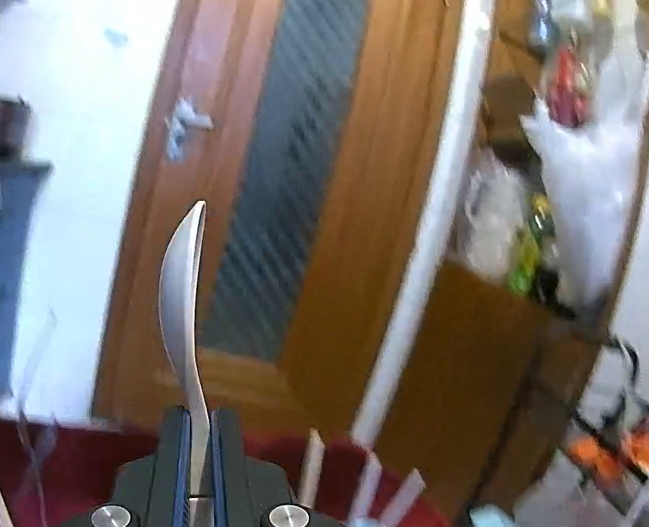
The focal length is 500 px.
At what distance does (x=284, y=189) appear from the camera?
4.688 ft

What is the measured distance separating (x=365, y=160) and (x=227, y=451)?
1.419m

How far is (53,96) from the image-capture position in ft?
4.090

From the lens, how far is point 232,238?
1418 millimetres

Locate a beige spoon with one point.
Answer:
(188, 304)

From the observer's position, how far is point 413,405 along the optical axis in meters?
1.324

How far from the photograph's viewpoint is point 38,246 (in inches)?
51.68

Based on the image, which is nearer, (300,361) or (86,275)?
(86,275)

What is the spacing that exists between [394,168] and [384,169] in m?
0.034

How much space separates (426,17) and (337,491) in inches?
56.17

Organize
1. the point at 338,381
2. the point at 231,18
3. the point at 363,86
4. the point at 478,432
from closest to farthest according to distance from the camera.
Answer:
the point at 478,432 < the point at 231,18 < the point at 363,86 < the point at 338,381

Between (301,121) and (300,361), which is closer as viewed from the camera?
(301,121)

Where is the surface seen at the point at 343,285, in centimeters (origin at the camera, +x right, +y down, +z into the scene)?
(5.9, 6.7, 151.9)

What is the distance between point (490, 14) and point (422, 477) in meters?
1.349

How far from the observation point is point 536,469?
727 millimetres

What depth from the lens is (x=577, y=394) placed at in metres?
0.690

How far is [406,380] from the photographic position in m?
1.412

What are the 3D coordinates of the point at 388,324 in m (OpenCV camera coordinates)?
(0.205, 0.188, 1.566)
